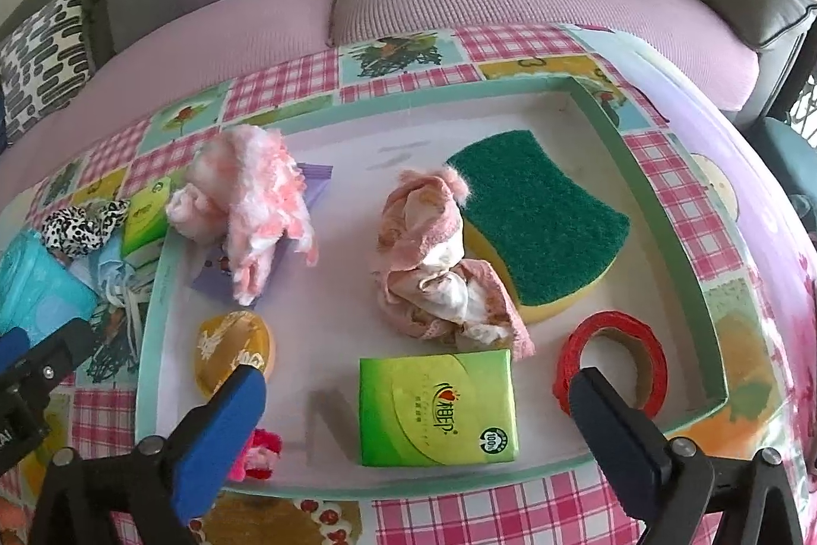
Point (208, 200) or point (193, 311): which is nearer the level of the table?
Point (193, 311).
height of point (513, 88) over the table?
24 mm.
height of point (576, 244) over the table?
33 mm.
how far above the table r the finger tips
43 mm.
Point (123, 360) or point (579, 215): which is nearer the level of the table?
Point (123, 360).
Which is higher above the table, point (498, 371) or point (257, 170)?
Point (257, 170).
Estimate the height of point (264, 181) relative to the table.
71 mm.
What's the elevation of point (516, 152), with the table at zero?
34 mm.
